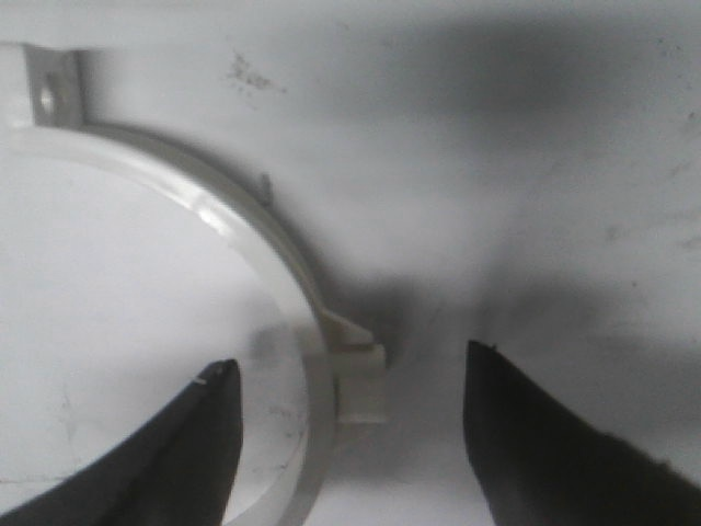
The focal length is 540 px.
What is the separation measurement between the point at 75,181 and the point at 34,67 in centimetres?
2.9

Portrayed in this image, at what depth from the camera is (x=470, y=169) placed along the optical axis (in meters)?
0.134

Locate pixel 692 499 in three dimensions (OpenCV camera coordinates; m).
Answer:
(0.041, 0.029, 0.064)

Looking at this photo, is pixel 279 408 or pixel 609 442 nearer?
pixel 609 442

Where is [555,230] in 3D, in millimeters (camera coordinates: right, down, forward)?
(53, -5, 137)

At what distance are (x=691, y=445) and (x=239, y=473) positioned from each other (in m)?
0.126

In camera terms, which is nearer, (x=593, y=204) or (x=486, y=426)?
(x=486, y=426)

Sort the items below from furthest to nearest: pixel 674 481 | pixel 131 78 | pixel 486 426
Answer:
pixel 131 78
pixel 486 426
pixel 674 481

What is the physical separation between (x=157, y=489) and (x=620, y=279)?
120mm

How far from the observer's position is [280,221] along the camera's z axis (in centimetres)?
13.6

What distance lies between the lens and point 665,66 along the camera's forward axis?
0.130 metres

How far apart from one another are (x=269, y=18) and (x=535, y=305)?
97 mm

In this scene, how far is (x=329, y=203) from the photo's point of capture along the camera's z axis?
0.442 ft

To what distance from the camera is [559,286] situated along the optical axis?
0.460 feet

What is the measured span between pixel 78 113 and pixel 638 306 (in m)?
0.146

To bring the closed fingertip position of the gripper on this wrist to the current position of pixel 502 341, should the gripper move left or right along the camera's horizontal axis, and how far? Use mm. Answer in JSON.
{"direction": "right", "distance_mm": 38}

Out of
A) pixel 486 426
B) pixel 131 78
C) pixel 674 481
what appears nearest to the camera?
pixel 674 481

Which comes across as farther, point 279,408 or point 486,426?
point 279,408

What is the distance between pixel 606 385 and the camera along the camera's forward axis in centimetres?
14.6

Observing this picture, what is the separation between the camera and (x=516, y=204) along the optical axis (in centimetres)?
13.6

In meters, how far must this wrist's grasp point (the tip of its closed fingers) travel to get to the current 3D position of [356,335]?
0.019

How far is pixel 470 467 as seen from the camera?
0.151m

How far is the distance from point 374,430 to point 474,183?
0.071m

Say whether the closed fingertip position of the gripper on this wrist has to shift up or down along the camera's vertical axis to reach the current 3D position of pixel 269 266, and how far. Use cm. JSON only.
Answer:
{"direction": "up", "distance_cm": 2.8}

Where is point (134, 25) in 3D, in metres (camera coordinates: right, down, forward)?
(-0.049, -0.052, 0.125)

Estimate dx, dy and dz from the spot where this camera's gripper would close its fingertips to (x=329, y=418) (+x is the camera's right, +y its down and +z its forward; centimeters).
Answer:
(-0.7, 0.8, 1.3)

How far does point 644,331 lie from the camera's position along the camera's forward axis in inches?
5.64
